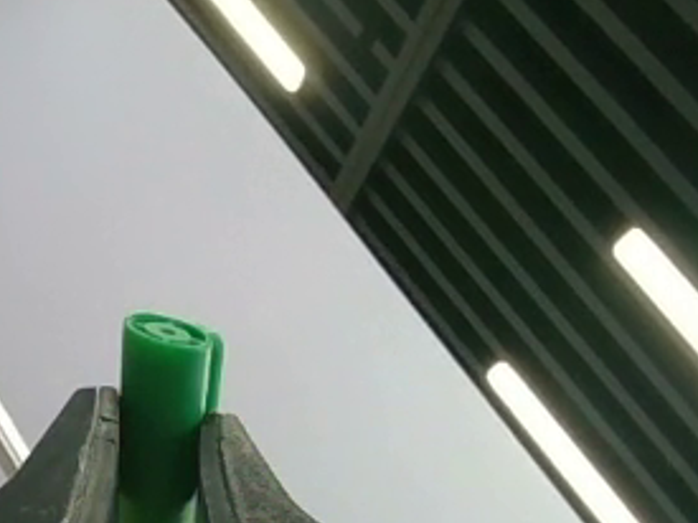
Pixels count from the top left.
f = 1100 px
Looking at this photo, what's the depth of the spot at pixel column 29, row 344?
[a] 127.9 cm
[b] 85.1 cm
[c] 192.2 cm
[b] 85.1 cm
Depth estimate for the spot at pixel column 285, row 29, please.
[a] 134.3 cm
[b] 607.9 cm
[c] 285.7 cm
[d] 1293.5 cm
[c] 285.7 cm
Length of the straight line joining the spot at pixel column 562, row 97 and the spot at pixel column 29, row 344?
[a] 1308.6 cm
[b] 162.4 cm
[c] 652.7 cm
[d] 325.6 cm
[b] 162.4 cm
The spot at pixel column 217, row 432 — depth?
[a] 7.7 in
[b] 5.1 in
[b] 5.1 in
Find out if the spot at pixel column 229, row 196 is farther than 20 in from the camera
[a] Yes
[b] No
[a] Yes
